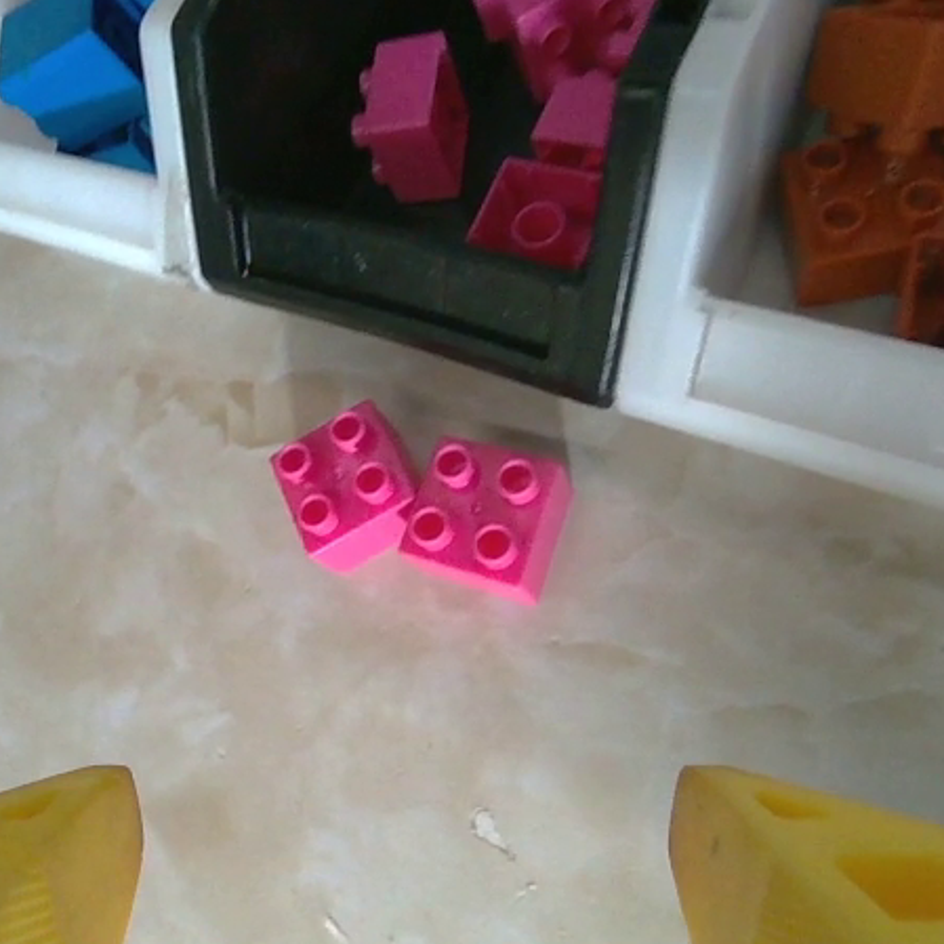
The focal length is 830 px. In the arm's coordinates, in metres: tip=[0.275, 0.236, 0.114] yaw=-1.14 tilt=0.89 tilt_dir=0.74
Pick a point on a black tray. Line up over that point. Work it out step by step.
Black tray: pixel (421, 310)
Where the gripper would land: (566, 816)
Offset right in the picture ≈ -0.019 m
Offset up in the picture ≈ 0.113 m
Picture right, in the arm's axes = (cos(yaw), sin(yaw)) = (cos(-1.14), sin(-1.14)) = (0.418, -0.909)
Picture up, in the arm's axes = (-sin(yaw), cos(yaw)) = (0.909, 0.418)
Move = offset right × picture right + offset up × picture up = -0.019 × (0.418, -0.909) + 0.113 × (0.909, 0.418) = (0.095, 0.065) m
Target = tip + move = (0.275, 0.236) + (0.095, 0.065) = (0.370, 0.301) m
Distance to move = √(0.095² + 0.065²) = 0.115 m
Lined up before moving (within 0.02 m)? 0.115 ≥ 0.02, so no
